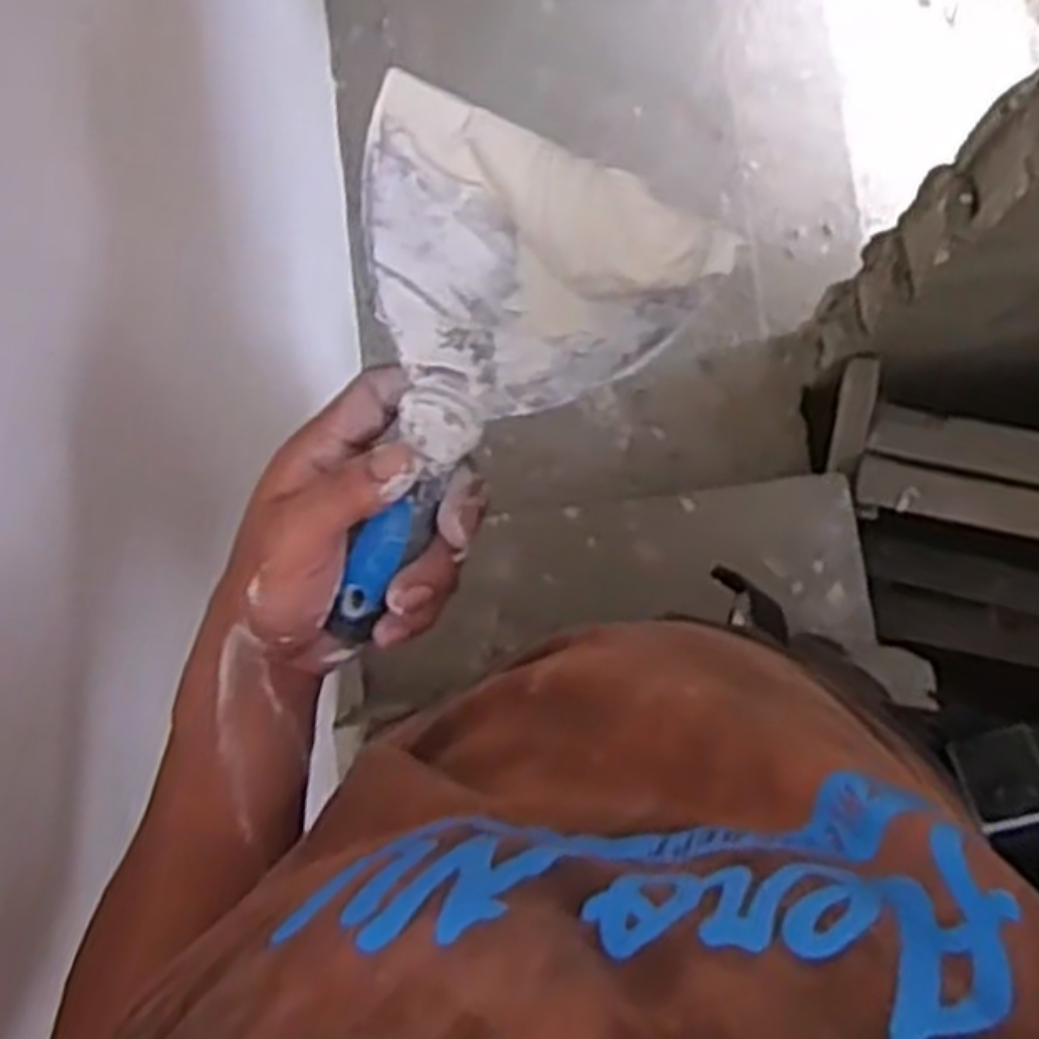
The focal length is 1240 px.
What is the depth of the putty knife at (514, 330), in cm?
48.5
